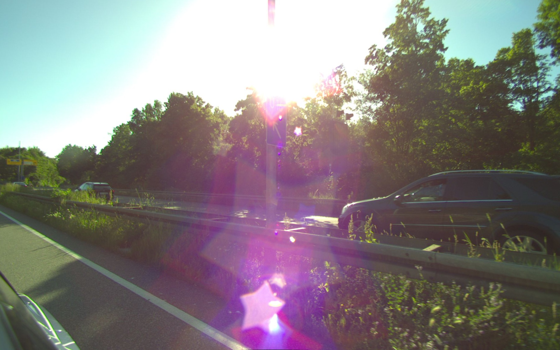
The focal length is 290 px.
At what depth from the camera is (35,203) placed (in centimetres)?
1382

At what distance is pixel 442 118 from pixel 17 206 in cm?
2416

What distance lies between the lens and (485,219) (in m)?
5.16

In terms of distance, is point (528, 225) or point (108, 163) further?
point (108, 163)

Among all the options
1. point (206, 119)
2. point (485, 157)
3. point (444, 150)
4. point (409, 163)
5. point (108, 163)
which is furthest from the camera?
point (108, 163)

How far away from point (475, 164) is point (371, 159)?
24244 millimetres

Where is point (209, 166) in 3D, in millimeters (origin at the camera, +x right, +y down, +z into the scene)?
(-7248, -841, 31770)

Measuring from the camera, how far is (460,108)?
15468 mm

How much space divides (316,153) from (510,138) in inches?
986

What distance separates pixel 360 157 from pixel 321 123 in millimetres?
16585

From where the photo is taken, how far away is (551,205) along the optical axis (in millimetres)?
4609

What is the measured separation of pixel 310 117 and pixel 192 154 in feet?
48.8

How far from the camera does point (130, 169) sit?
59854 mm

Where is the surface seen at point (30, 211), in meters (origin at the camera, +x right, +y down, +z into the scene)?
(-10.44, 1.53, 12.40)

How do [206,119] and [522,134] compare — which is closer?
[522,134]

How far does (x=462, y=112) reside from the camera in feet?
60.2

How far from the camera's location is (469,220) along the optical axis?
5375 mm

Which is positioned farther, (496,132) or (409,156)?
(496,132)

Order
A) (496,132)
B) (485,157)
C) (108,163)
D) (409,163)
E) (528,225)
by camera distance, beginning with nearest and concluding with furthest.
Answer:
(528,225) < (409,163) < (496,132) < (485,157) < (108,163)

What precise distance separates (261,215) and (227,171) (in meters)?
11.8

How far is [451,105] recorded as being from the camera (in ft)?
53.3

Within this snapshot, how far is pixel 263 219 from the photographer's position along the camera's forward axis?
1275cm

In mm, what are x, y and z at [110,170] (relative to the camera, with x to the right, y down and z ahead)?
(-40048, -845, 70468)
